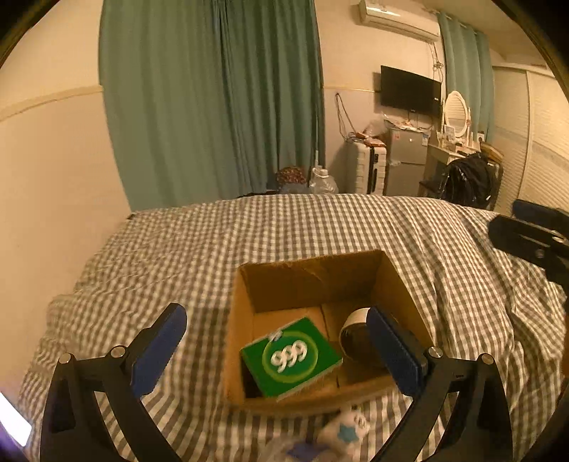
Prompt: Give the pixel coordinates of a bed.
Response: column 319, row 227

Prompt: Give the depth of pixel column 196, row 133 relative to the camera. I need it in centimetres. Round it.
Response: 128

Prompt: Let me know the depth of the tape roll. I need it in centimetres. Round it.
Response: 27

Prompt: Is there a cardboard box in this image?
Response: yes

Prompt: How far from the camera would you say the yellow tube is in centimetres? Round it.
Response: not in this picture

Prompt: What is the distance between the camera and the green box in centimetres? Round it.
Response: 22

